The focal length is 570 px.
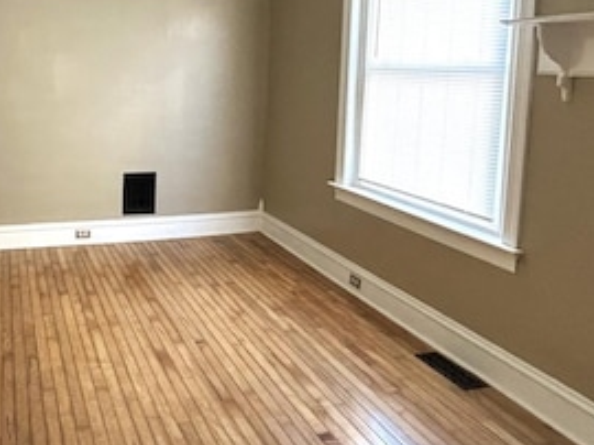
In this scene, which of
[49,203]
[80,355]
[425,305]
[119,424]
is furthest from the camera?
[49,203]

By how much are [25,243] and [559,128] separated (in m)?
3.55

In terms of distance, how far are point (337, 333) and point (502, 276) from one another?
2.97 feet

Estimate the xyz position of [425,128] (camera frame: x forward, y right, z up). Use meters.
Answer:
(3.37, 0.67, 0.54)

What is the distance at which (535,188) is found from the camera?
2.74 m

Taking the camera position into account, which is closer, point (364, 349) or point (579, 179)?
point (579, 179)

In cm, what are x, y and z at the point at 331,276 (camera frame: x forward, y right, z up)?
(417, 18, -33)

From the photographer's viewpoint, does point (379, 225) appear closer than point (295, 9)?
Yes

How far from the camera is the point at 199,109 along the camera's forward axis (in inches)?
182

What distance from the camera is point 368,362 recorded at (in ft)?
10.3

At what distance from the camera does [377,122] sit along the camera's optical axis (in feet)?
12.2

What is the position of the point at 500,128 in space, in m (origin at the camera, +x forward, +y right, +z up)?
(2.91, 0.90, 0.46)

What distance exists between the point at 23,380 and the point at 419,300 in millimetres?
2076

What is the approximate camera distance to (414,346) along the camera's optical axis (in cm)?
334

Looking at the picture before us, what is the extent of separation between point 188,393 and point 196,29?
9.63ft

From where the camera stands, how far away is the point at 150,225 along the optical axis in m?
4.66

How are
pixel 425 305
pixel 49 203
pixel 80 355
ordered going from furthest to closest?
1. pixel 49 203
2. pixel 425 305
3. pixel 80 355

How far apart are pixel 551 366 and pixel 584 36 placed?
1343 mm

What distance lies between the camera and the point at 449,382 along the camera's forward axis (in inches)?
120

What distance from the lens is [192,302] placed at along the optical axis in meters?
3.57

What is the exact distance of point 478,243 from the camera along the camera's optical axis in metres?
3.00

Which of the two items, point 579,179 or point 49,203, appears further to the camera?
point 49,203

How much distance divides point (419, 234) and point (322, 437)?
4.24ft
